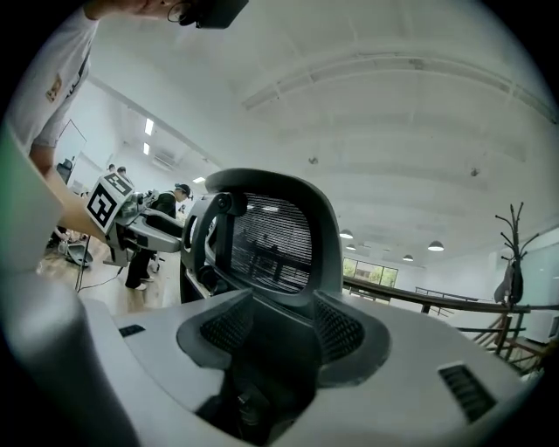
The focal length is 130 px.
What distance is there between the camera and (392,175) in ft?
10.257

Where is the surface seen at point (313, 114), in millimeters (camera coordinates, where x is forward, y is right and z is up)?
(2437, 737, 2519)

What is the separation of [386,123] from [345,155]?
142.8 cm

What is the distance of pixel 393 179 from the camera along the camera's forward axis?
10.659ft

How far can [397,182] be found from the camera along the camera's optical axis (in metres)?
3.252

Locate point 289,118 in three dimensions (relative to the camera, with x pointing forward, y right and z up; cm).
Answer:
(269.4, 21.7, 261.7)

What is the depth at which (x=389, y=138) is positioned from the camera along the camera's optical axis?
7.153 ft

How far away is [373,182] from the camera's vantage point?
377.4 cm

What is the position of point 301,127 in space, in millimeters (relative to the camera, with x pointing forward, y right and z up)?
(2876, 535, 2476)

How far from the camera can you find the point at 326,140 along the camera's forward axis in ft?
9.858

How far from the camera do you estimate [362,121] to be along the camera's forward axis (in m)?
2.158

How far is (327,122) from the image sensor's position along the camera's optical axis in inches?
98.83

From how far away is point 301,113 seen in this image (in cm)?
247.4
